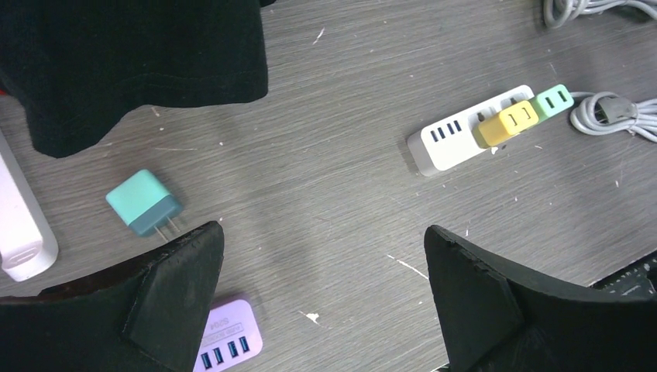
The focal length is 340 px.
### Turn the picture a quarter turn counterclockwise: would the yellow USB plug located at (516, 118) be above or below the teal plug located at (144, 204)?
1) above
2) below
1

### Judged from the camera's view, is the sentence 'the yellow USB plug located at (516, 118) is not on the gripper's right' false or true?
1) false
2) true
1

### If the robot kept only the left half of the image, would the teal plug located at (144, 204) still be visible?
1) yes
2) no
1

